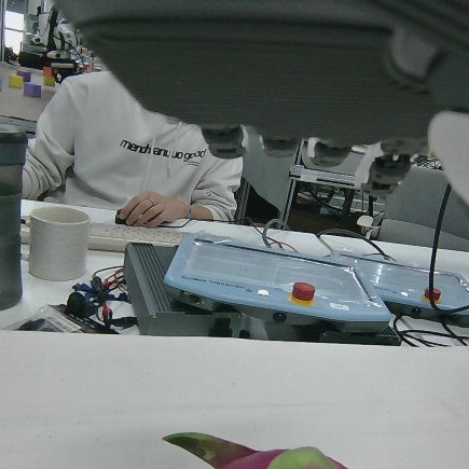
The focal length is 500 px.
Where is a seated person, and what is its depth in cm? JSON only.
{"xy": [132, 151], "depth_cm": 129.0}
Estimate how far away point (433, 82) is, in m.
0.074
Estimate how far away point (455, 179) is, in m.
0.082
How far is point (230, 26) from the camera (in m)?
0.075
